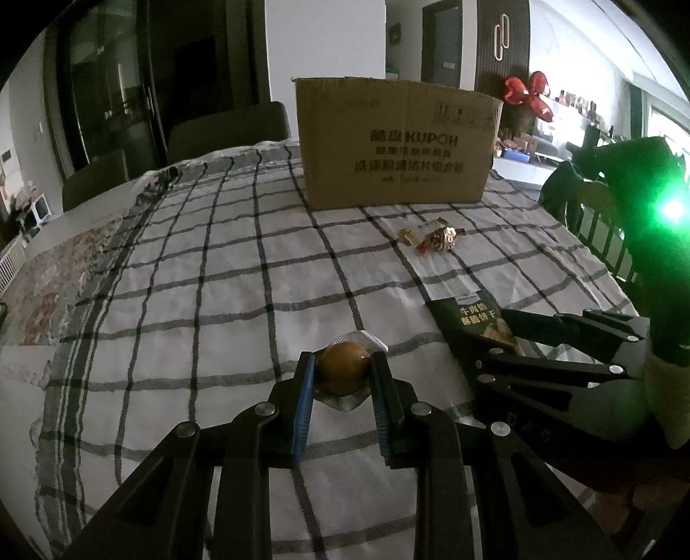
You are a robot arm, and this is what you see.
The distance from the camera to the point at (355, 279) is 0.214 m.
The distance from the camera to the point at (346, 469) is 0.115 m.
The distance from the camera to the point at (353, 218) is 0.282 m.
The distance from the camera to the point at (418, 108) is 0.215 m.
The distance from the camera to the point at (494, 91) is 1.629 m.
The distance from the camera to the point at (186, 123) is 0.560 m.
